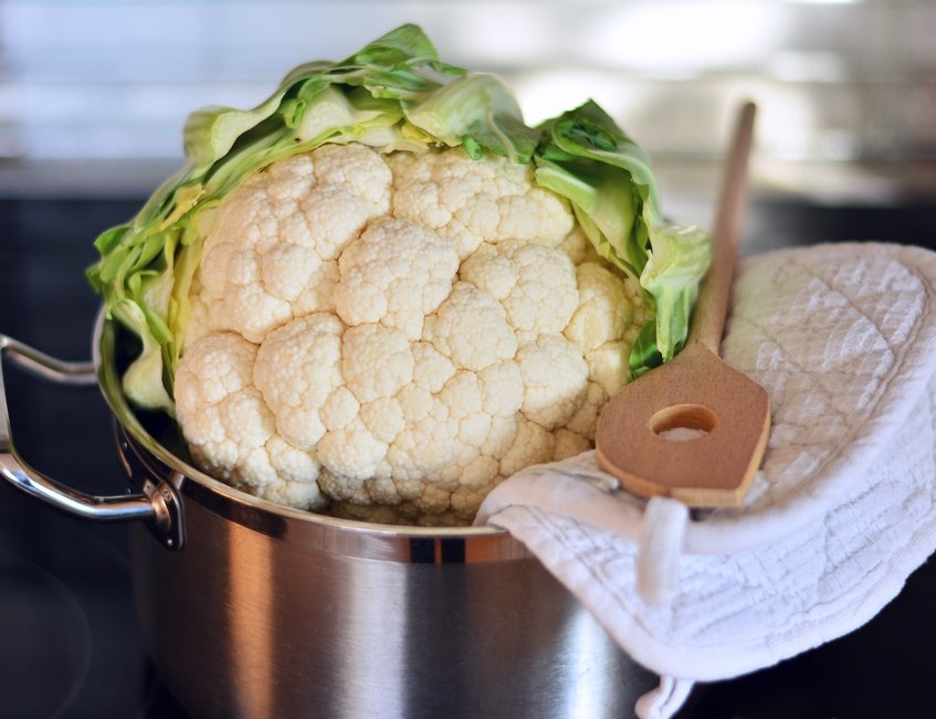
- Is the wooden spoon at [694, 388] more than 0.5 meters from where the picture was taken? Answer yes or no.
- yes
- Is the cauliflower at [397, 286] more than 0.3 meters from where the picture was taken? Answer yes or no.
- yes
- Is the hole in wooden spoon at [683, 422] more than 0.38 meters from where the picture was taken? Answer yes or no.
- yes
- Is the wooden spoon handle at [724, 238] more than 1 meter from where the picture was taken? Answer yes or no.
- no
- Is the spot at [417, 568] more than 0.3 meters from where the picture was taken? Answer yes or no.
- yes
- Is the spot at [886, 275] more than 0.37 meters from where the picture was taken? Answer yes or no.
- yes
